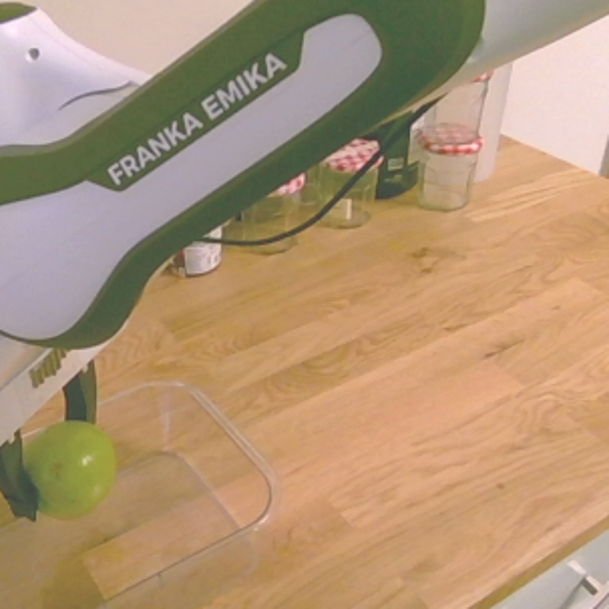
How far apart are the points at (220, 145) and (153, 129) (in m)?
0.026
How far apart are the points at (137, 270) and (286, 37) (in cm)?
11.0
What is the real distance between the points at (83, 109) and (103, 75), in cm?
3.2
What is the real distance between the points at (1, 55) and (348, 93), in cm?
20.3
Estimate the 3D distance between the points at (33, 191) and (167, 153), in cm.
6.0
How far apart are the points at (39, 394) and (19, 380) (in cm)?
2.7
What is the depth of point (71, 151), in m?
0.310
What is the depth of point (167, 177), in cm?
30.2
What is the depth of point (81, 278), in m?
0.328
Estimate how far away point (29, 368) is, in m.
0.511
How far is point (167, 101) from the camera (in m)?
0.289
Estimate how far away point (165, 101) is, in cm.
29.0
